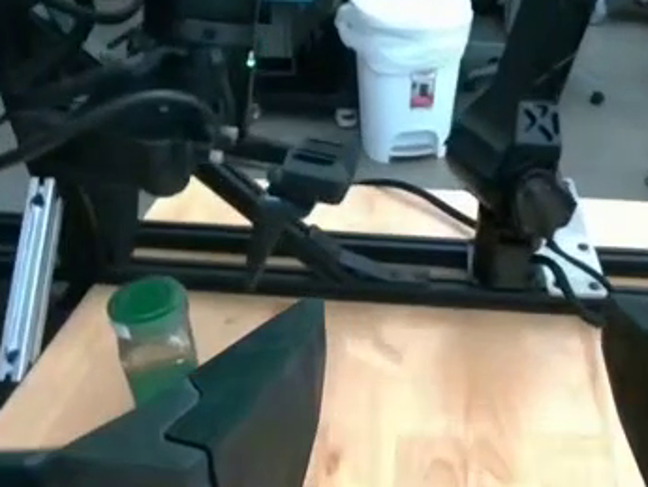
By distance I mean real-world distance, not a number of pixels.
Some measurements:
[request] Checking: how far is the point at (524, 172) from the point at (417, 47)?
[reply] Going straight from the point at (524, 172) to the point at (417, 47) covers 179.6 centimeters.
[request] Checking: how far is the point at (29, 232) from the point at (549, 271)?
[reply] Going straight from the point at (29, 232) to the point at (549, 271) covers 41.7 centimeters.
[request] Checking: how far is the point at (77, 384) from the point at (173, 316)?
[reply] Going straight from the point at (77, 384) to the point at (173, 316) covers 14.8 centimeters.
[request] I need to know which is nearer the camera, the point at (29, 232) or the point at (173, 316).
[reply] Measured from the camera, the closer of the point at (29, 232) and the point at (173, 316) is the point at (173, 316).
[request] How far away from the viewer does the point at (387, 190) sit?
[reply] The depth of the point at (387, 190) is 66.3 centimeters.
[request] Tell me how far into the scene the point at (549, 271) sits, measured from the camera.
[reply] The camera sees the point at (549, 271) at a depth of 50.0 centimeters.
